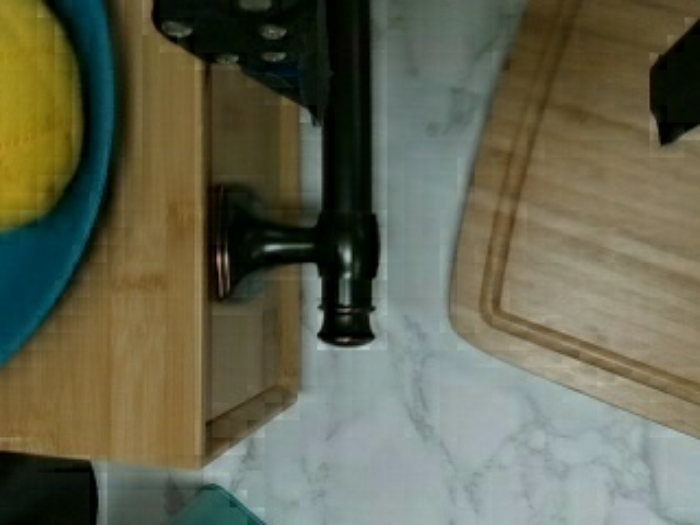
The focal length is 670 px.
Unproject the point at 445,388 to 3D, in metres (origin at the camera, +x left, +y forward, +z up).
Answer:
(-0.051, 0.361, -0.067)

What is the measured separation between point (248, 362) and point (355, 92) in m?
0.129

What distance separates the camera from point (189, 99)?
9.78 inches

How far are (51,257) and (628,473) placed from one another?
0.286 metres

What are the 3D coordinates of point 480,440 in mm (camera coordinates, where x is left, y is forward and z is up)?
(-69, 358, -94)

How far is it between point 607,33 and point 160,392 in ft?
0.851

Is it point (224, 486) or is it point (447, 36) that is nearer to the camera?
point (447, 36)

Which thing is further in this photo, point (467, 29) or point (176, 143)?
point (467, 29)

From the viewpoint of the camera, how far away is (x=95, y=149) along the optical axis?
233 mm

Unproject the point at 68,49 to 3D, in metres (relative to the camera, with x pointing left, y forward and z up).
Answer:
(0.092, 0.221, 0.070)

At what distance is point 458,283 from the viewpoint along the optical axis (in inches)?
13.44

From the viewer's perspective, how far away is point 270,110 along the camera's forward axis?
13.17 inches

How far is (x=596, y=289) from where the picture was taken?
32.7 centimetres

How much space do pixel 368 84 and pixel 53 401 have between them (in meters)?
0.178

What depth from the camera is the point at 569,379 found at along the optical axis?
0.331 metres

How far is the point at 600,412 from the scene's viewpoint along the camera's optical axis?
0.343m

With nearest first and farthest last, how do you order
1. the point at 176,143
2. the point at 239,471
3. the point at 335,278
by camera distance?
the point at 176,143
the point at 335,278
the point at 239,471

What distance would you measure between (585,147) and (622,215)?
3.7cm

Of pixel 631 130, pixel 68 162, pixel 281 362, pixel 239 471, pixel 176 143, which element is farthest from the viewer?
pixel 239 471

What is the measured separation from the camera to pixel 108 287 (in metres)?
0.257

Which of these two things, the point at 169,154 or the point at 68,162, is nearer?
the point at 68,162

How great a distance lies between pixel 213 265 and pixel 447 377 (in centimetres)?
15.4

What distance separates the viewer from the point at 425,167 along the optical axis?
36.0 centimetres
